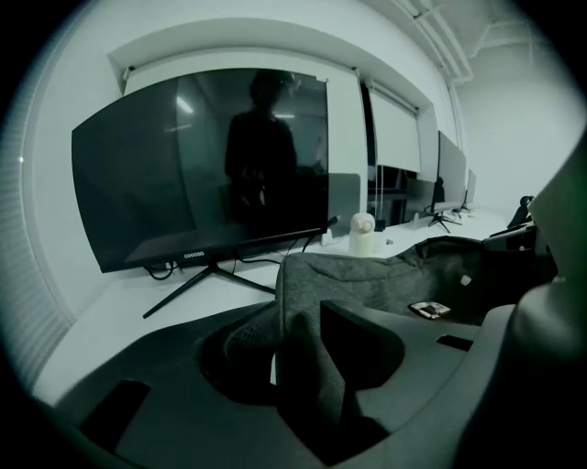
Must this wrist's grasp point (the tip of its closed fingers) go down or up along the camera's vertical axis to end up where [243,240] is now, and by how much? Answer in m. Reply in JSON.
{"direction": "up", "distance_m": 0.040}

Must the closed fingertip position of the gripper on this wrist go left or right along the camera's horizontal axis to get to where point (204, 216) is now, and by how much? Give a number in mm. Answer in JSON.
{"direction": "left", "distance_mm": 177}

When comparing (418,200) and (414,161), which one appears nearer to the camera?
(418,200)

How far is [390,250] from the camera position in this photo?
0.413 m

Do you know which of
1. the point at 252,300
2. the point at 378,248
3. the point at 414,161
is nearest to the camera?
the point at 252,300

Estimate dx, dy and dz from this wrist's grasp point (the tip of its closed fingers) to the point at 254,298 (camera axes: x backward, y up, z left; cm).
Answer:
(-16.2, -8.3, 9.5)

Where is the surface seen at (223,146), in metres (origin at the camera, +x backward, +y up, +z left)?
(-0.199, 0.152, 0.124)

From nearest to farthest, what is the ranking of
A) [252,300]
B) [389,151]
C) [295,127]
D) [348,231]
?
1. [295,127]
2. [252,300]
3. [348,231]
4. [389,151]

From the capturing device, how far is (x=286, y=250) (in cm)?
47.4

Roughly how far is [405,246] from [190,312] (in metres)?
0.655

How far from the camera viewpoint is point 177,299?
25.4cm

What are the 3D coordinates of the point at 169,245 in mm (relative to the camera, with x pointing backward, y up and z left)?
(-223, -24, 256)

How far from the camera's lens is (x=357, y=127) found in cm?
61.7

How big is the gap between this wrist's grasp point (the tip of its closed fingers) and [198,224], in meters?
0.239

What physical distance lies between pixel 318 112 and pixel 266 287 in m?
0.391

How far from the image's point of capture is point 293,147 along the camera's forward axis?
240mm

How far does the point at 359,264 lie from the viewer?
0.241 meters

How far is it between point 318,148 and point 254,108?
0.145 metres

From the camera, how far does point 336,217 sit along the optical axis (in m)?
0.315

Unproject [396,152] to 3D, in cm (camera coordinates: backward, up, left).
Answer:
(-82.1, 61.7, -75.9)

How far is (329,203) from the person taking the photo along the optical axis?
0.458 m

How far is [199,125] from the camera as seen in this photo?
0.171m

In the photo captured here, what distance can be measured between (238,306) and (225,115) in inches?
14.04

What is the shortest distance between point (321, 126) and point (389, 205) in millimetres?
1032

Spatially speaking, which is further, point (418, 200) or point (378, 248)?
point (418, 200)

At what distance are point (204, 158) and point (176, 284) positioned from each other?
0.338m

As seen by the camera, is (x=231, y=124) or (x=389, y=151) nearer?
(x=231, y=124)
